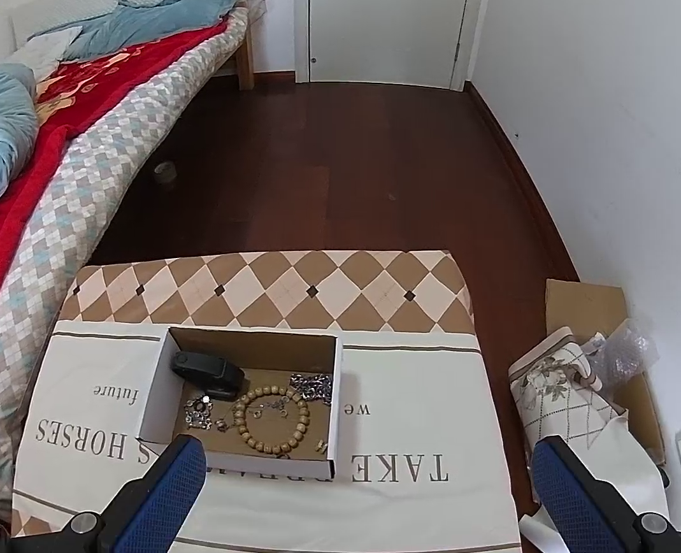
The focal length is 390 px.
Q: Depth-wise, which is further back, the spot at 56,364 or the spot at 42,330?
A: the spot at 42,330
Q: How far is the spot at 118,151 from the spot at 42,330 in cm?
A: about 44.8 cm
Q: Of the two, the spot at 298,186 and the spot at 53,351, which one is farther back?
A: the spot at 298,186
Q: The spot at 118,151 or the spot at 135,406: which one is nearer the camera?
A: the spot at 135,406
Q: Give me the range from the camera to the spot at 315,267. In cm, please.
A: about 51.2 cm
